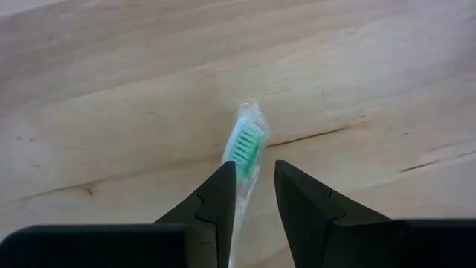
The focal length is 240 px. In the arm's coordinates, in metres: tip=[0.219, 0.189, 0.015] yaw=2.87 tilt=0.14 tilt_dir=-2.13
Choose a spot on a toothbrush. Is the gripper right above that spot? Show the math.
Toothbrush: at (250, 133)
Spot straight below the gripper: (255, 159)
Gap right in the image ≈ -0.003 m
Gap up in the image ≈ 0.014 m
Image right, in the arm's axes = (cos(yaw), sin(yaw)) = (cos(2.87), sin(2.87)) = (-0.963, 0.268)
Image up, in the arm's axes = (-sin(yaw), cos(yaw)) = (-0.268, -0.963)
Move = gap right * image right + gap up * image up = -0.003 * (-0.963, 0.268) + 0.014 * (-0.268, -0.963) = (-0.001, -0.014) m
Goal = tip + move = (0.219, 0.189) + (-0.001, -0.014) = (0.218, 0.175) m
Length of the move = sqrt((-0.001)^2 + (-0.014)^2) = 0.014 m
Lined up (within 0.02 m)? 0.014 < 0.02, so yes
